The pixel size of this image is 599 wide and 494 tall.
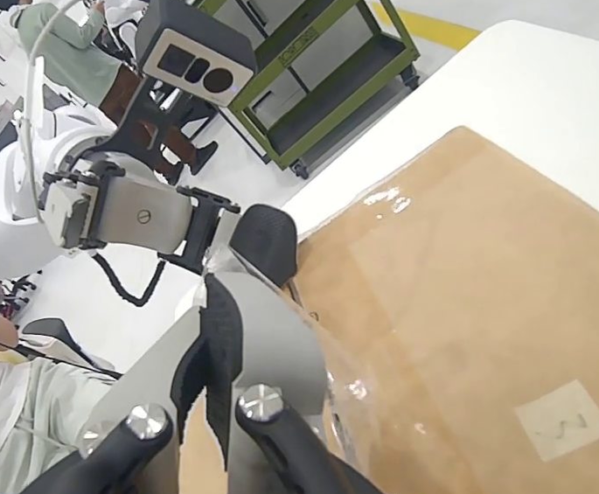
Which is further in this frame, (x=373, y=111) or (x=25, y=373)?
(x=373, y=111)

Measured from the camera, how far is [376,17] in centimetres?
191.0

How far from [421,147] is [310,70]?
4.701ft

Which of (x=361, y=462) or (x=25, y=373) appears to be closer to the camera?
(x=361, y=462)

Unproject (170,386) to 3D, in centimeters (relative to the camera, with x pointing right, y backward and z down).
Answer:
(-2.9, -8.7, 3.1)

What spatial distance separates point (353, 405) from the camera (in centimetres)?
17.0

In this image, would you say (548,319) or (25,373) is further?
(25,373)

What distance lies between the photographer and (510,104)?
0.469 m

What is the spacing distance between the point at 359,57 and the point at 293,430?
6.183ft

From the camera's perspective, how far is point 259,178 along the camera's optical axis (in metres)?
2.113

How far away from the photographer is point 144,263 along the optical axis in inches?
95.38

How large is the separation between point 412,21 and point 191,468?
2.186 metres

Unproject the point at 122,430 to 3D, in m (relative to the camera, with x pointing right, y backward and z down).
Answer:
(-0.034, -0.072, 0.035)

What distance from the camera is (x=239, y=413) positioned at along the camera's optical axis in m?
0.077

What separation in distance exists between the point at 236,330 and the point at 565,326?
11.1cm

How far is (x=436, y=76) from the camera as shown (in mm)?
572

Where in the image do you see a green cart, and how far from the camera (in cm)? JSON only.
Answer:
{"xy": [303, 38], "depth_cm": 153.0}

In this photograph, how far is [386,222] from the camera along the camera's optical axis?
227mm
